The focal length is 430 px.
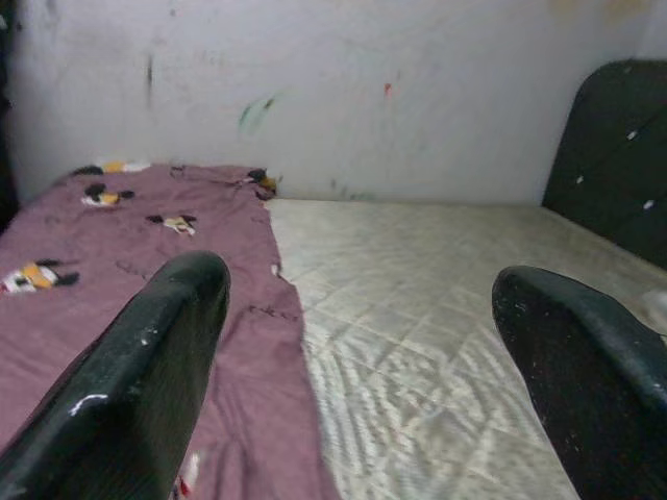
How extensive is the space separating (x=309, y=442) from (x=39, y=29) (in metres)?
1.181

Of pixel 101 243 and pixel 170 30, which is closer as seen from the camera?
pixel 101 243

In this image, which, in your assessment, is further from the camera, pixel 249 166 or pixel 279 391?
pixel 249 166

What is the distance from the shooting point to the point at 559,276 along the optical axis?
8.5 cm

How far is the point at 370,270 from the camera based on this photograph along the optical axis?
0.988 meters

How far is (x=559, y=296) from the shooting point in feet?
0.257

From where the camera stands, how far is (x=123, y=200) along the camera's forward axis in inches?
42.08

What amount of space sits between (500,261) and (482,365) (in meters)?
0.464

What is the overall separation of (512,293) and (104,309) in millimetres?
756

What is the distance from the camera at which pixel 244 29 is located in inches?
45.76

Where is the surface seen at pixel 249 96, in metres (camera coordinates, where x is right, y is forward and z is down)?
(-0.255, 1.234, -0.446)

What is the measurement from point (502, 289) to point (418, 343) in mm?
682

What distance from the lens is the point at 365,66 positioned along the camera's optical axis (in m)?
1.274

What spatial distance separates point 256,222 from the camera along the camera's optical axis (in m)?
1.107

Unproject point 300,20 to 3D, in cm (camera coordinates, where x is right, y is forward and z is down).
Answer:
(-10.3, 118.5, -64.2)

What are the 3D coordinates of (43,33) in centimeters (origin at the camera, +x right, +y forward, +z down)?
(-73.2, 105.6, -53.8)

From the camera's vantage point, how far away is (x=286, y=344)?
0.673 meters

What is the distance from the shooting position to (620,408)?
6.1 cm

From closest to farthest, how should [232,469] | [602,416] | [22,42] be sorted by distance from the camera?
[602,416]
[232,469]
[22,42]

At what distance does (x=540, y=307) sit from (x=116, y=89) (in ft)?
4.317

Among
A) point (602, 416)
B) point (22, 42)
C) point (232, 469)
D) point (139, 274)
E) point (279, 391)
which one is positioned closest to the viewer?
point (602, 416)

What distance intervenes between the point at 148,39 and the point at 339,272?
804 millimetres

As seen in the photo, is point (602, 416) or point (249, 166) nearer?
point (602, 416)
